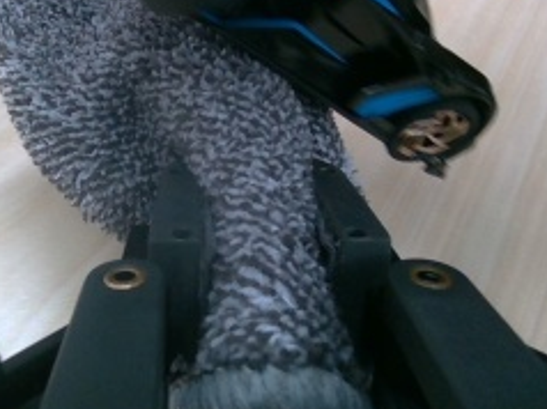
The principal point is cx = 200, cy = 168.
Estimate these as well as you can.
Prompt: Where in 3D space is the wheel, relative to the camera? Use the camera axes x right, y down, z forward and give the answer in mm.
Response: [55, -9, 115]

